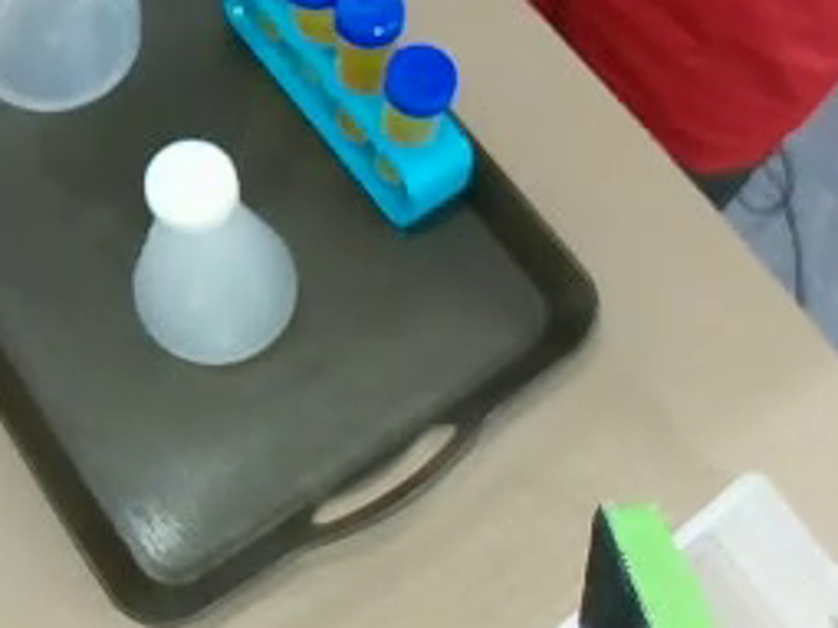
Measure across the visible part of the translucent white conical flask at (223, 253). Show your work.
Real size ≈ 7.2 cm
Opposite edges: (142, 253), (290, 253)
Apparent size = 290 - 142 = 148 px
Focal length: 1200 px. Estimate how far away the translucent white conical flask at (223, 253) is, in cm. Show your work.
Distance from the camera = focal length · real size / apparent size = 1200 · 7.2 / 148 = 58.4 cm
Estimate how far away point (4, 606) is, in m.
0.568
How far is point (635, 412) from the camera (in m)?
0.587
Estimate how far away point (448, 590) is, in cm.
55.8
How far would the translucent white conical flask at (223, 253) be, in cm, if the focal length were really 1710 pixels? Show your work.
Distance from the camera = focal length · real size / apparent size = 1710 · 7.2 / 148 = 83.2 cm
